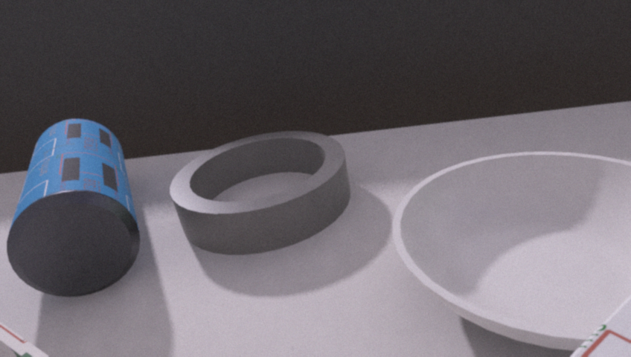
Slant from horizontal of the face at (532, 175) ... 55 deg
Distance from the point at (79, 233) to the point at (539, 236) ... 197 mm
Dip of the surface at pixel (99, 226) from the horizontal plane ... 90 deg
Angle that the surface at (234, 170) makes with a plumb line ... 0 deg
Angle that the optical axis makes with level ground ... 27 deg
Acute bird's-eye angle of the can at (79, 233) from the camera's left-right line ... 65 deg
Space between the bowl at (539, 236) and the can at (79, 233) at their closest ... 118 mm
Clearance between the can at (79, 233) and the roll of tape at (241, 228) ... 19 mm
